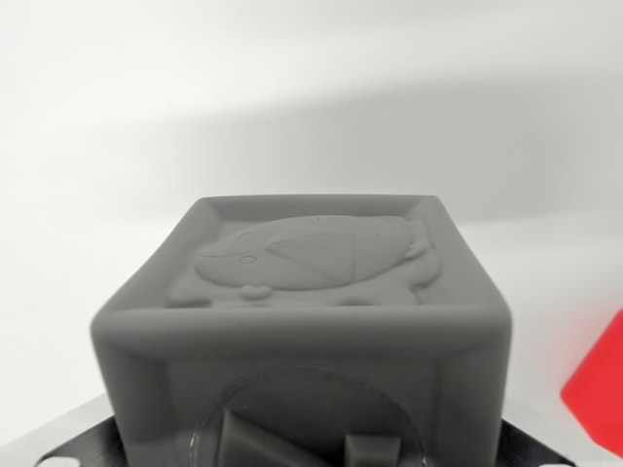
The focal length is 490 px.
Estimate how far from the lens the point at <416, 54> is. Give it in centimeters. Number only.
20.7
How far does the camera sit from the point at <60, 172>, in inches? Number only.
8.8
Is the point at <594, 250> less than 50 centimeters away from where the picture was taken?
Yes.
